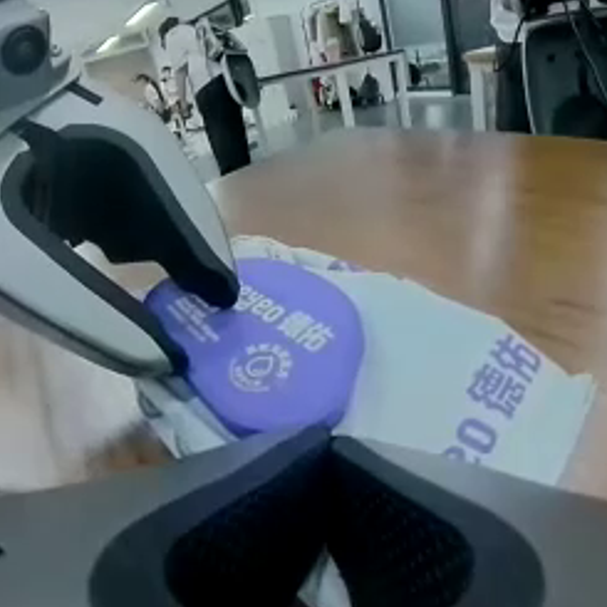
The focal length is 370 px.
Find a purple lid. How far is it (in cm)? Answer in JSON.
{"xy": [271, 338], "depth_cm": 12.9}
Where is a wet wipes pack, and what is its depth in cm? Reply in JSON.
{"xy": [484, 377], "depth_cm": 10.4}
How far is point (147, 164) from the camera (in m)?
0.14
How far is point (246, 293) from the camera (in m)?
0.15
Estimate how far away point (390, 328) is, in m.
0.13
